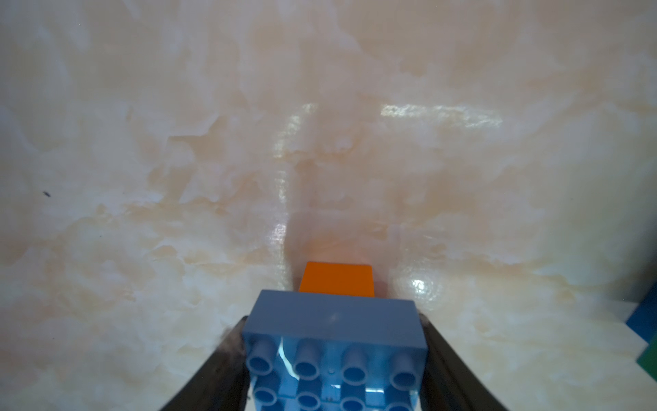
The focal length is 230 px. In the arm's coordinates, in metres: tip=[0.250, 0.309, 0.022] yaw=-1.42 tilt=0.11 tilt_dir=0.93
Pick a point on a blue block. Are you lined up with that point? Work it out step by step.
Blue block: pixel (336, 351)
Spot straight below the gripper: (328, 334)
Offset right in the picture ≈ 0.003 m
Offset up in the picture ≈ 0.015 m (measured parallel to the ground, though from here the point appears below the landing spot)
Picture right, in the arm's axes = (cos(yaw), sin(yaw)) = (cos(-1.42), sin(-1.42)) = (0.150, -0.989)
Picture up, in the arm's axes = (-sin(yaw), cos(yaw)) = (0.989, 0.150)
Move = offset right * picture right + offset up * picture up = 0.003 * (0.150, -0.989) + 0.015 * (0.989, 0.150) = (0.015, -0.001) m
Goal = tip + move = (0.250, 0.309) + (0.015, -0.001) = (0.265, 0.308) m
Length of the move = sqrt(0.015^2 + (-0.001)^2) = 0.015 m
Lined up (within 0.02 m)? 0.015 < 0.02, so yes
